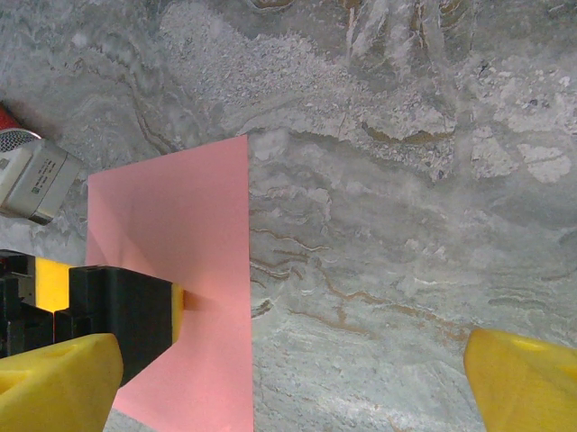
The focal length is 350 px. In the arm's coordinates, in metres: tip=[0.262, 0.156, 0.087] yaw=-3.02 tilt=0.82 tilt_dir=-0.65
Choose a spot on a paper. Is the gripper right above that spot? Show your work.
Paper: at (169, 215)
Going straight down, the gripper lands at: (395, 309)
Gap right in the picture ≈ -0.158 m
Gap up in the picture ≈ 0.053 m
Picture right, in the arm's axes = (cos(yaw), sin(yaw)) = (cos(-3.02), sin(-3.02)) = (-0.993, -0.121)
Picture up, in the arm's axes = (-sin(yaw), cos(yaw)) = (0.121, -0.993)
Move = gap right × picture right + gap up × picture up = -0.158 × (-0.993, -0.121) + 0.053 × (0.121, -0.993) = (0.163, -0.034) m
New position = tip + move = (0.262, 0.156) + (0.163, -0.034) = (0.425, 0.122) m
Length of the move = √(0.163² + (-0.034)²) = 0.167 m
Lined up (within 0.02 m)? 0.167 ≥ 0.02, so no
